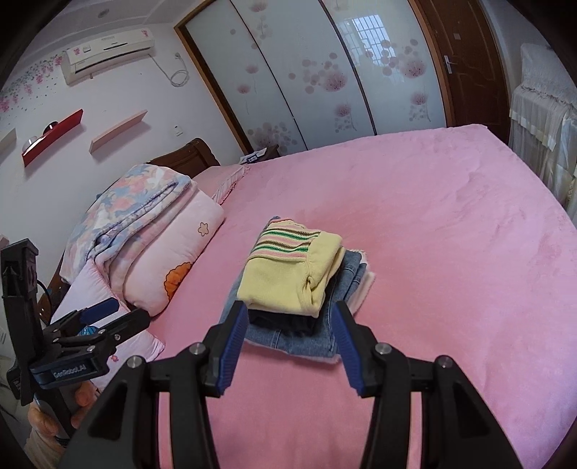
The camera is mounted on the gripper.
Operator: Between the surface at 313,280 and the pink bed located at 450,253, how far is it? (Unit: mm)
Write "skip" for anything that's not in the picture.
Robot: That's roughly 369 mm.
